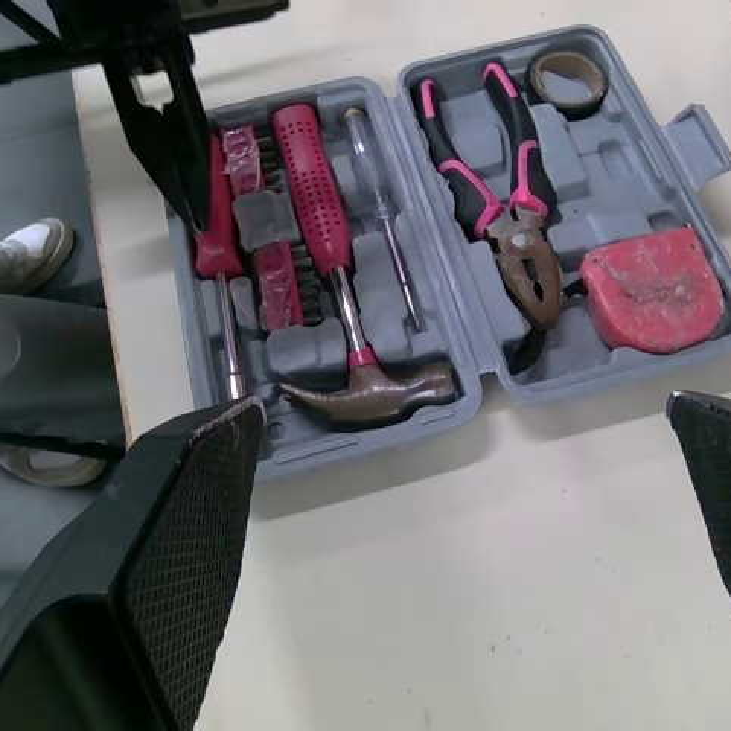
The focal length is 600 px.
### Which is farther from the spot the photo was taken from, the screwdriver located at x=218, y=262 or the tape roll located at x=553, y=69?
the tape roll

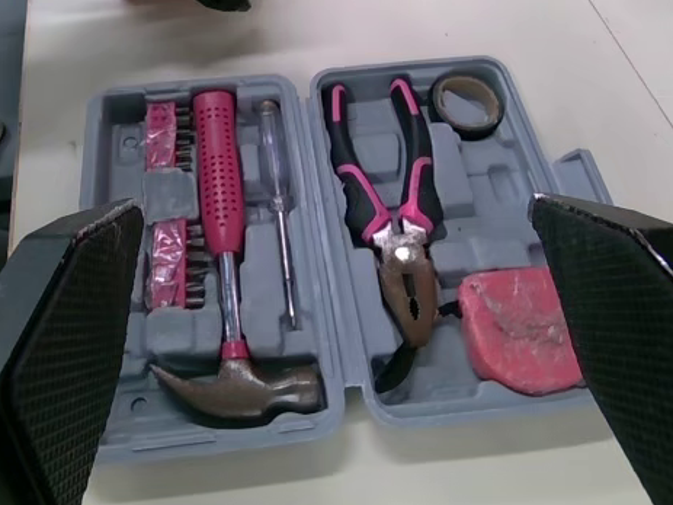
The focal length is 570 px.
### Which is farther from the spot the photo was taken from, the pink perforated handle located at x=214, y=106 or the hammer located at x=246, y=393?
the pink perforated handle

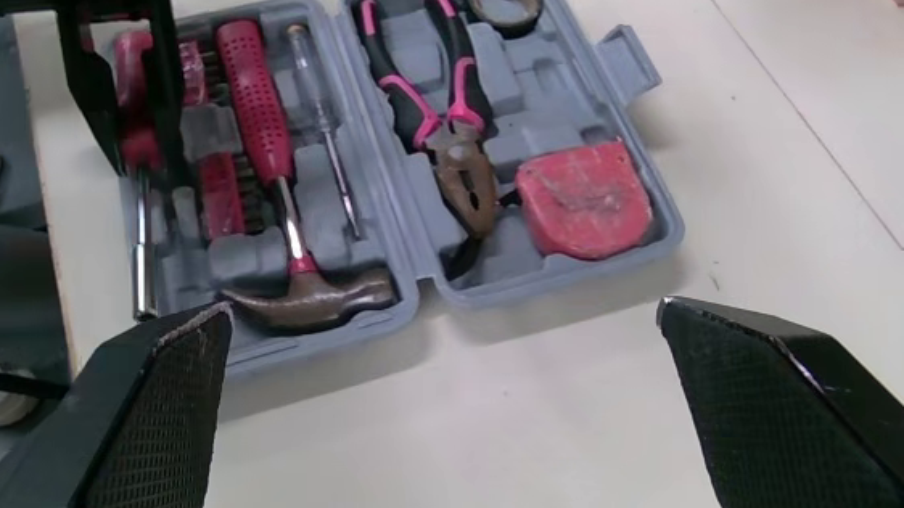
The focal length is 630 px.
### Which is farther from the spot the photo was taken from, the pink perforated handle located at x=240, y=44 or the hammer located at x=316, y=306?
the pink perforated handle

